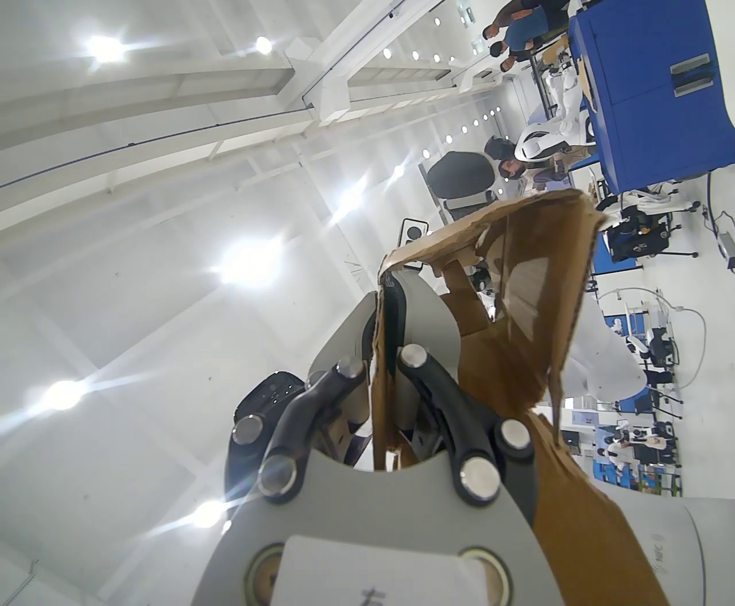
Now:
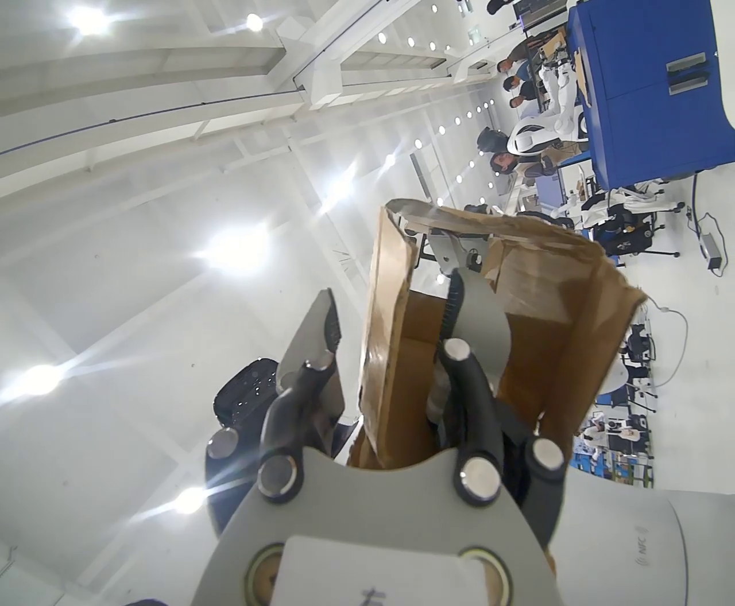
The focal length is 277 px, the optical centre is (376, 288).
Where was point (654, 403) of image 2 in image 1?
[680, 409]
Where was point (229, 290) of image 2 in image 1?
[244, 303]
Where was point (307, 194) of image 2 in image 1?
[318, 207]
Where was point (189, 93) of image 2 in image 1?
[203, 115]
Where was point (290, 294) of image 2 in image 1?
[303, 306]
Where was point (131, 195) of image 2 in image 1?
[149, 215]
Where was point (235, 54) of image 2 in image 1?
[245, 77]
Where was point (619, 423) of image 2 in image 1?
[644, 431]
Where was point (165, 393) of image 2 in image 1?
[183, 406]
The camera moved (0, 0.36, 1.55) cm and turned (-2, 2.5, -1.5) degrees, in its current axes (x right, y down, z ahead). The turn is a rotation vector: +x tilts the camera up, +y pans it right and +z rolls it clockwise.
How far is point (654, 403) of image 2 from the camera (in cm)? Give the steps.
Match in image 1: (680, 409)
Lens distortion: too large to triangulate
Depth ≈ 372.5 cm
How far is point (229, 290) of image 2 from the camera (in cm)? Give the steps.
Match in image 1: (244, 303)
Lens distortion: small
Without the rotation = (244, 303) rotated by (2, -2.5, 1.5) degrees = (229, 290)
Shift in x = 229 − 229 = 0 px, too small to triangulate
Depth ≈ 358.5 cm
